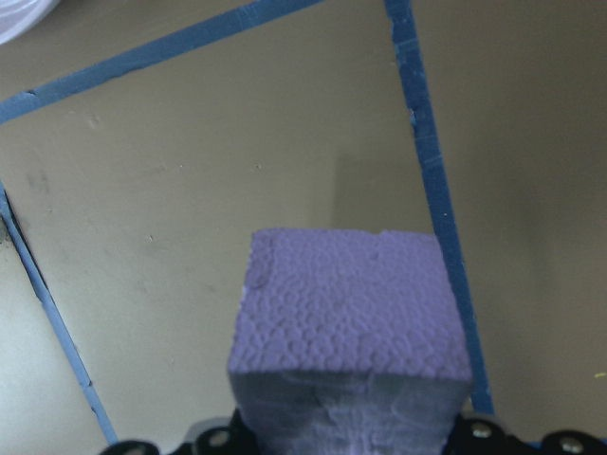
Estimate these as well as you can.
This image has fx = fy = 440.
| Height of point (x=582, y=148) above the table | 0.00 meters |
